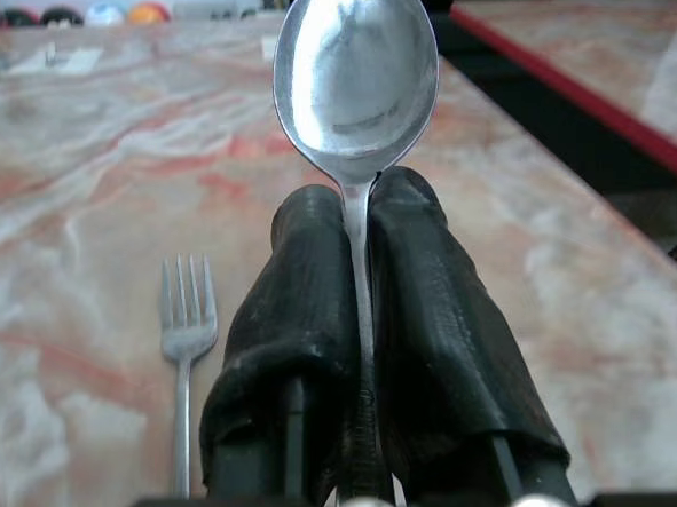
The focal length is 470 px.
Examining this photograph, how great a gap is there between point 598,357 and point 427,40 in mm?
152

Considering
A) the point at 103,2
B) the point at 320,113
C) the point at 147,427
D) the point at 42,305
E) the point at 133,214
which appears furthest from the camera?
the point at 103,2

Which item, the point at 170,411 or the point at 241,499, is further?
the point at 170,411

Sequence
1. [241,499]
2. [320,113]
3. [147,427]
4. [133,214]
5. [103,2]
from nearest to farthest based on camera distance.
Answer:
[241,499]
[320,113]
[147,427]
[133,214]
[103,2]

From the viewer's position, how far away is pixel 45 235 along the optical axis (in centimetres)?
25.5

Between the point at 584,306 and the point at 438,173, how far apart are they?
13.1cm

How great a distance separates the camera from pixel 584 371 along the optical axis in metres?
0.186

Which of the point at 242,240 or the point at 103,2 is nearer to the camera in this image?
the point at 242,240

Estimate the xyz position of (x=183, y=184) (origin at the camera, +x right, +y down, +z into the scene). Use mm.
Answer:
(-98, -44, 293)

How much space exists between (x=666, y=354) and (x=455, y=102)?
273mm

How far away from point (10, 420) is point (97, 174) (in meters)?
0.183

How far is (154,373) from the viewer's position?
183 mm

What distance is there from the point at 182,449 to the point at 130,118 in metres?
0.308

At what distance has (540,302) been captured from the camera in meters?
0.216

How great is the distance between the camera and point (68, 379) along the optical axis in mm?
182

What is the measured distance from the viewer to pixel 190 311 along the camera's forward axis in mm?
205

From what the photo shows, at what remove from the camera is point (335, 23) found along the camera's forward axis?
0.360 ft

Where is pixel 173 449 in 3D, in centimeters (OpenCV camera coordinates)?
(-5.7, 6.7, 15.9)

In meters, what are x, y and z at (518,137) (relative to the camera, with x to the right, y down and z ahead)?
(0.135, -0.087, 0.345)

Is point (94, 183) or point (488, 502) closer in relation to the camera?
point (488, 502)

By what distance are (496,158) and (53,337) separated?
283mm

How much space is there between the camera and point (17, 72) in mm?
482

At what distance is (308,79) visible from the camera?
11.1 centimetres
